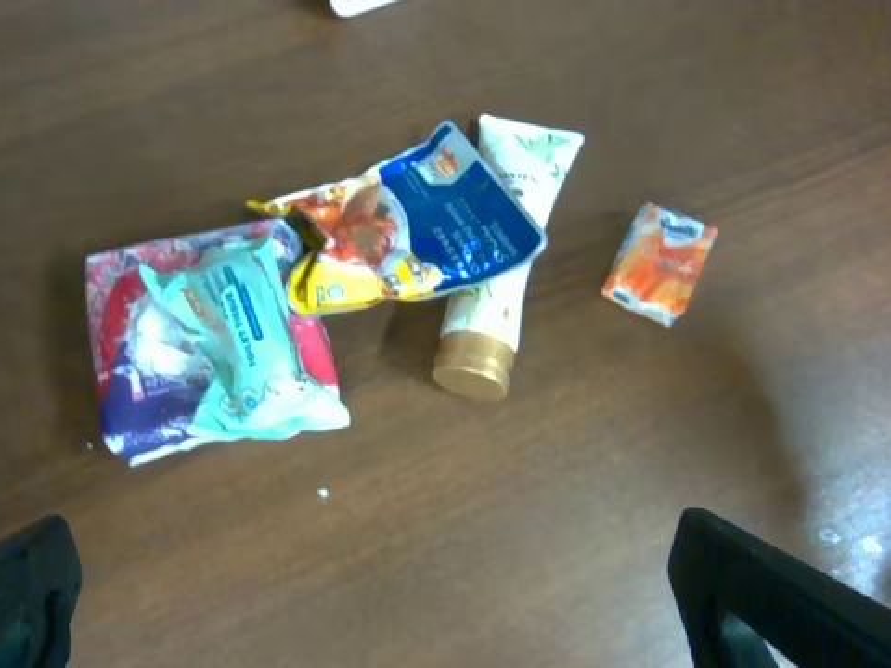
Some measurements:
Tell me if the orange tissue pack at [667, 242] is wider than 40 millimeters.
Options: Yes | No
Yes
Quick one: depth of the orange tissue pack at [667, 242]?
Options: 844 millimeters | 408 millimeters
408 millimeters
